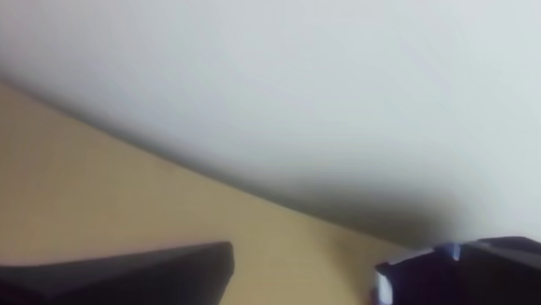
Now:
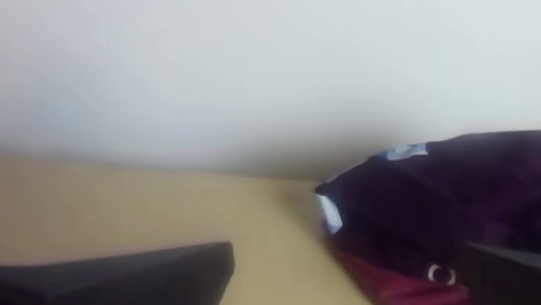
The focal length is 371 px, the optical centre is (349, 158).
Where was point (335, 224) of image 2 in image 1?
[385, 301]
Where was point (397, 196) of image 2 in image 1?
[453, 302]
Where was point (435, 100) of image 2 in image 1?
[503, 181]
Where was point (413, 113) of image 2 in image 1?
[479, 188]
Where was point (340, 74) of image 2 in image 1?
[421, 134]
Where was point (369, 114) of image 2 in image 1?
[437, 178]
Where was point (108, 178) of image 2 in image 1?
[160, 175]
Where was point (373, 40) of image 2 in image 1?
[464, 110]
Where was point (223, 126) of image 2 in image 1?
[289, 149]
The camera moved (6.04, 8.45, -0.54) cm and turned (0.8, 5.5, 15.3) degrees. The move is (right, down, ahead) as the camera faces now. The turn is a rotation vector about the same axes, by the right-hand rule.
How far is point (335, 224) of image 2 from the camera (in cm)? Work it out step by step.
Match in image 1: (385, 301)
Lens distortion: too large to triangulate
Estimated depth ≈ 40.6 cm
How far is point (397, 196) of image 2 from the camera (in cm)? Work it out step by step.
Match in image 1: (453, 302)
Lens distortion: too large to triangulate
Estimated depth ≈ 35.8 cm
